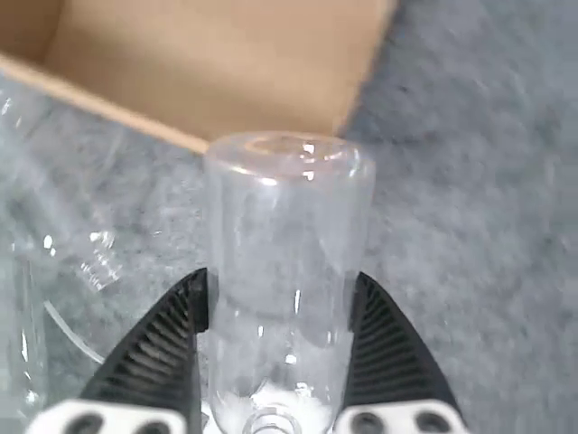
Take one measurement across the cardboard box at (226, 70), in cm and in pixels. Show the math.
Physical size ≈ 17.4 cm
Opposite edges: (42, 70), (369, 70)
Size in pixels = 369 - 42 = 327 px
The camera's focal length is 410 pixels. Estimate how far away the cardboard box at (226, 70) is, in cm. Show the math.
Distance = focal length · physical size / size in pixels = 410 · 17.4 / 327 = 21.8 cm
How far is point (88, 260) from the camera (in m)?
0.228
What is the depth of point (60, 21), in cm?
21.5
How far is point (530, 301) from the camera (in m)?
0.209
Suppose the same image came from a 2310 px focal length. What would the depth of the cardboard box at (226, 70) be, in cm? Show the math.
Distance = focal length · physical size / size in pixels = 2310 · 17.4 / 327 = 122.9 cm
